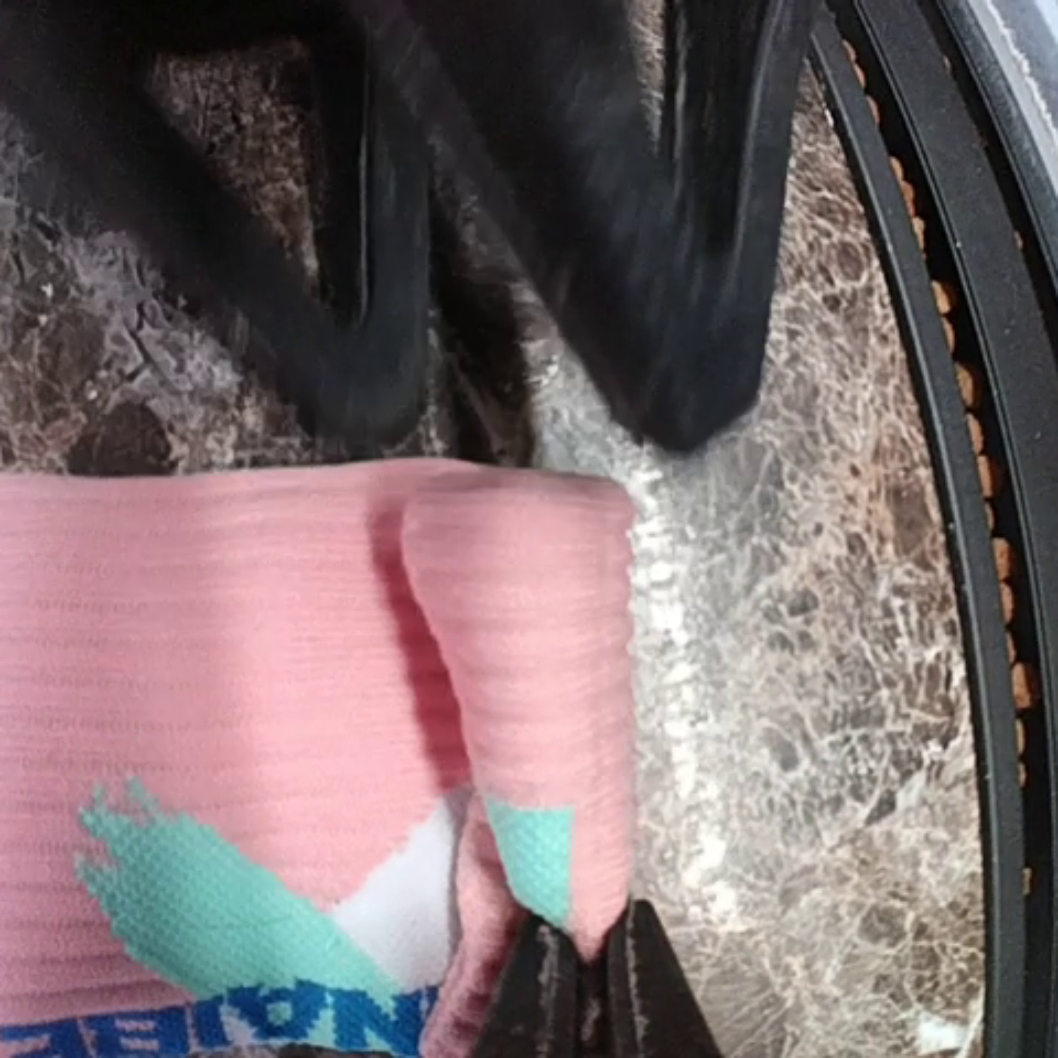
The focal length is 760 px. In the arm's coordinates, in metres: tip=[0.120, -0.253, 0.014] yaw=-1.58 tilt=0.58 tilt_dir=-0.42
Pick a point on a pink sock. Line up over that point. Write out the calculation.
Pink sock: at (203, 715)
Going straight down, the gripper lands at: (576, 908)
Error right in the picture ≈ -0.048 m
Error up in the picture ≈ 0.032 m
Picture right, in the arm's axes = (cos(yaw), sin(yaw)) = (cos(-1.58), sin(-1.58)) = (-0.009, -1.000)
Picture up, in the arm's axes = (-sin(yaw), cos(yaw)) = (1.000, -0.009)
Move = error right × picture right + error up × picture up = -0.048 × (-0.009, -1.000) + 0.032 × (1.000, -0.009) = (0.032, 0.048) m
New position = tip + move = (0.120, -0.253) + (0.032, 0.048) = (0.152, -0.205) m
Distance to move = √(0.032² + 0.048²) = 0.058 m
Lined up already (within 0.02 m)? 0.058 ≥ 0.02, so no
